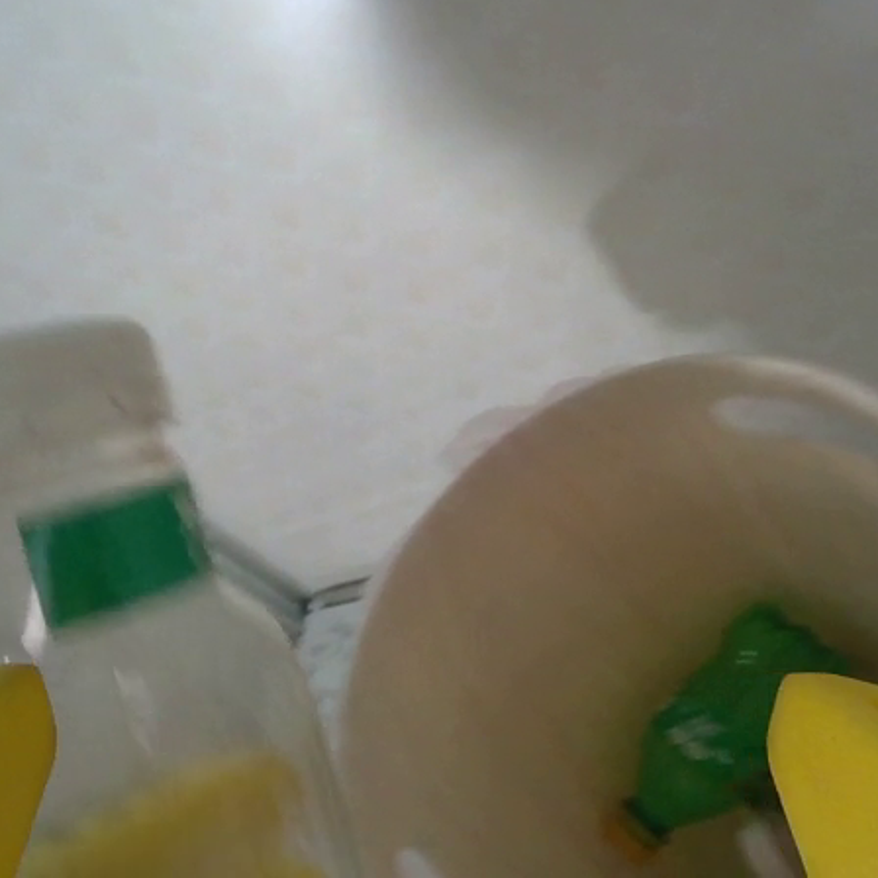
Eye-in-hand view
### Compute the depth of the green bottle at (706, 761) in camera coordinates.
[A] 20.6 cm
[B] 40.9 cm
B

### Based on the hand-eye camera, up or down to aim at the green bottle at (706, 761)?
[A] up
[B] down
B

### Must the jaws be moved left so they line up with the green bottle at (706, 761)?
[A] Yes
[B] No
B

